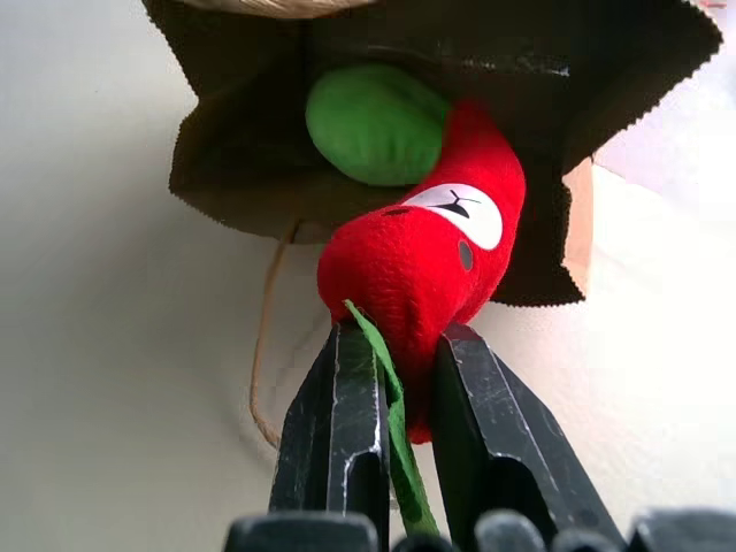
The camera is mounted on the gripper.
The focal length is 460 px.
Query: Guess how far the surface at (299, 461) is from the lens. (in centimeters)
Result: 6.0 centimeters
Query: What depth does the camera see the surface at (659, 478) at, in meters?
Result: 0.185 meters
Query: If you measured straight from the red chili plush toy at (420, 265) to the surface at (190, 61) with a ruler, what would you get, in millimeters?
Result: 153 millimeters
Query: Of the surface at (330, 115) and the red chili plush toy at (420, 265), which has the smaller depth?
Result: The red chili plush toy at (420, 265)
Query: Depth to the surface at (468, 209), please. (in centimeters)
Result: 11.5 centimeters
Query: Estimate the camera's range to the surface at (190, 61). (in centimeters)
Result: 18.3 centimeters
